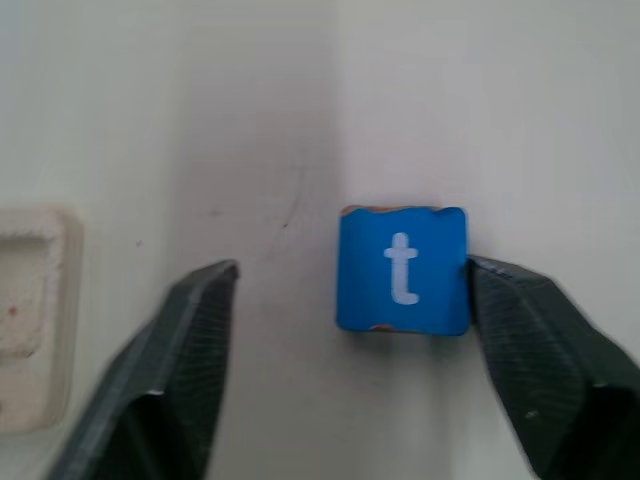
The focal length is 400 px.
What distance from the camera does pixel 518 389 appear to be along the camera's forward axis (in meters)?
0.074

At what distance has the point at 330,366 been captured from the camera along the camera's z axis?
0.327 ft

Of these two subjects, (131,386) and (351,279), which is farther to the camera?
(351,279)

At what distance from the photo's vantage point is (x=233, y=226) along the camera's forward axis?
11.2cm

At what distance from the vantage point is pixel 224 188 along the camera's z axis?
0.116 metres

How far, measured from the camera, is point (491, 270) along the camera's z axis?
0.089 meters

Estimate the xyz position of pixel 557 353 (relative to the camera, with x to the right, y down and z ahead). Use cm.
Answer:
(4.0, 1.9, 6.4)

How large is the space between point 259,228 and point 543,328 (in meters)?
0.073

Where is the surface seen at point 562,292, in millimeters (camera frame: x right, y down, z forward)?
(48, 10, 77)

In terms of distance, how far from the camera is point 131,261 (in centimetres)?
10.9

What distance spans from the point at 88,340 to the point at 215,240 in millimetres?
43

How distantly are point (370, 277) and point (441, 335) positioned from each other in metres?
0.025

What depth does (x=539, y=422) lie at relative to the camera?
0.069m

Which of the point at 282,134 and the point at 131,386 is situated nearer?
the point at 131,386

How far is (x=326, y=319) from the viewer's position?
0.338ft

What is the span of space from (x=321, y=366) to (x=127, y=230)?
66mm

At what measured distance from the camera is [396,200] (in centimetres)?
11.2

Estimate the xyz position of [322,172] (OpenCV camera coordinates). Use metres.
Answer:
(0.002, -0.020, 0.117)

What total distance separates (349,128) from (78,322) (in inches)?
3.71

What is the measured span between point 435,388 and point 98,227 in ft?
0.332
